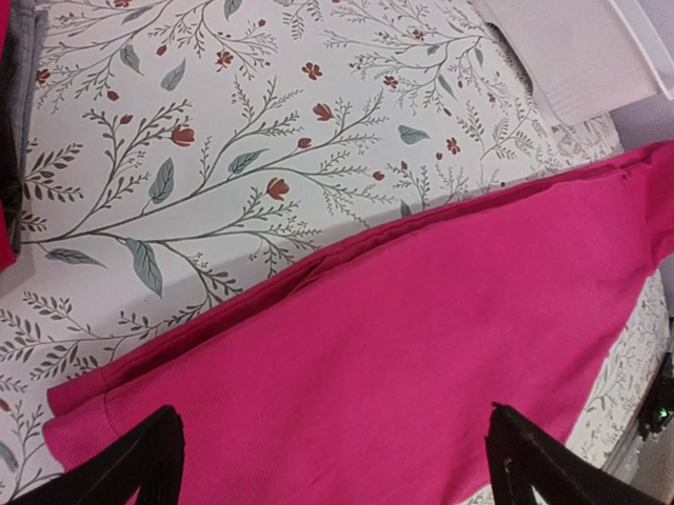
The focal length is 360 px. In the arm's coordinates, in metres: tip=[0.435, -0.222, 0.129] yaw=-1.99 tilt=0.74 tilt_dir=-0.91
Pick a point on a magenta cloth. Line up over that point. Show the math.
Magenta cloth: at (342, 383)
Where the gripper would land: (260, 374)
Error right in the picture ≈ 0.053 m
Error up in the picture ≈ -0.009 m
Picture right, in the arm's axes = (cos(yaw), sin(yaw)) = (cos(-1.99), sin(-1.99)) = (-0.407, -0.913)
Picture up, in the arm's axes = (-sin(yaw), cos(yaw)) = (0.913, -0.407)
Move = error right × picture right + error up × picture up = 0.053 × (-0.407, -0.913) + (-0.009) × (0.913, -0.407) = (-0.030, -0.045) m
Target = tip + move = (0.435, -0.222) + (-0.030, -0.045) = (0.405, -0.267) m
Length of the move = √((-0.030)² + (-0.045)²) = 0.054 m
Lined up before moving (within 0.02 m)? 0.054 ≥ 0.02, so no
